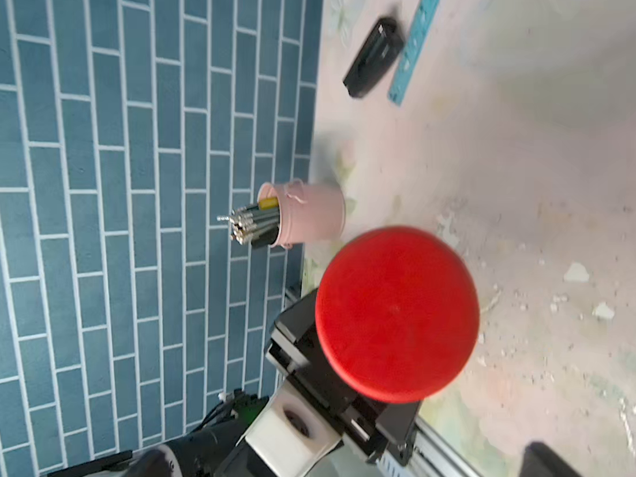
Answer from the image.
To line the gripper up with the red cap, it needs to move 2.2 cm right.
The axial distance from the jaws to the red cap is 5.6 cm.
